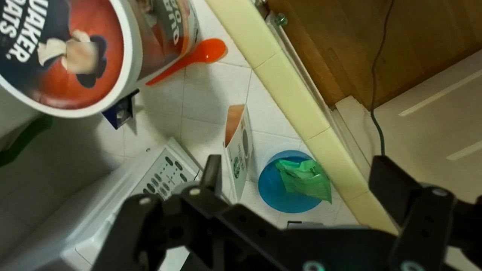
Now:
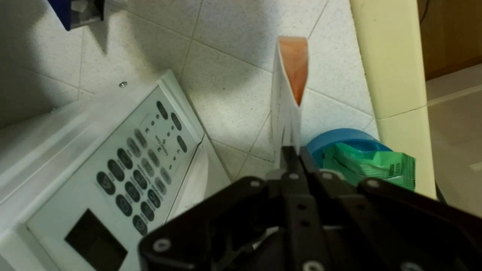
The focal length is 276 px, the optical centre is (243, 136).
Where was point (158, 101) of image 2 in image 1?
[166, 156]
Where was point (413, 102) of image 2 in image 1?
[320, 127]
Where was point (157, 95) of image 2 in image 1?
[165, 153]
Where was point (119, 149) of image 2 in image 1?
[148, 184]
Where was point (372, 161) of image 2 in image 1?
[299, 168]
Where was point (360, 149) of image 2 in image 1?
[296, 161]
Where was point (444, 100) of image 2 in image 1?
[426, 103]
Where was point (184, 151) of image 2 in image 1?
[185, 182]
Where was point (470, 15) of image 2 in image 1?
[430, 28]
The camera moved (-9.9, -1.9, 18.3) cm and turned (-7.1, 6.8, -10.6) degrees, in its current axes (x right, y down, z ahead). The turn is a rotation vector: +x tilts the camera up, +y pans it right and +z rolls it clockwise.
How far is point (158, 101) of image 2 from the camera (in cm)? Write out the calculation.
Match in image 1: (166, 156)
Lens distortion: small
Corrected for the turn = (166, 156) rotated by (7.1, -6.8, 10.6) degrees = (130, 104)
Disparity in x = 130 - 158 = -28 px
Pixels from centre = 130 - 243 = -113 px
Depth = (focal length · move right - pixels from centre · move ahead) / disparity = (276 · (-9.9) - (-113) · 18.3) / (-28) = (-2732.4 - (-2067.9)) / (-28) = -664.5 / (-28) = 23.7 cm
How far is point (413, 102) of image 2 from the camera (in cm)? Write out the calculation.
Match in image 1: (320, 127)
Lens distortion: small
Corrected for the turn = (320, 127) rotated by (7.1, -6.8, 10.6) degrees = (290, 104)
Disparity in x = 290 - 413 = -123 px
Pixels from centre = 290 - 243 = 47 px
Depth = (focal length · move right - pixels from centre · move ahead) / disparity = (276 · (-9.9) - 47 · 18.3) / (-123) = (-2732.4 - 860.1) / (-123) = -3592.5 / (-123) = 29.2 cm
